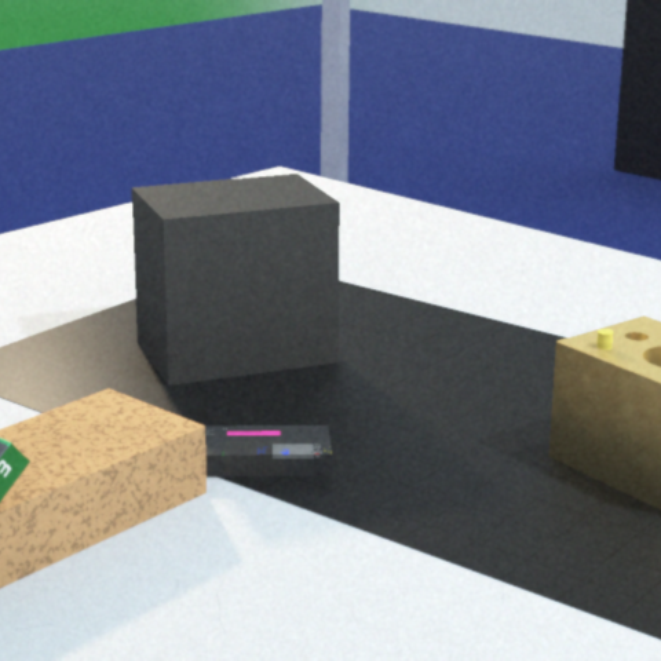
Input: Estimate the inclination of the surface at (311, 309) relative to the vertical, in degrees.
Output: 0
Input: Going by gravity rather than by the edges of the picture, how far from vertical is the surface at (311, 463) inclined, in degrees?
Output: 0
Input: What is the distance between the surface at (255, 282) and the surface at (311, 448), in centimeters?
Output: 11.1
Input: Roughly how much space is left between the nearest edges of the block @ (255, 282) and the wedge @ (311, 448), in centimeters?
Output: 4.9
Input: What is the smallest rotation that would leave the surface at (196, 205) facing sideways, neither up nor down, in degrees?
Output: 90
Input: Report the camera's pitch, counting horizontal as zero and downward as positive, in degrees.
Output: 20
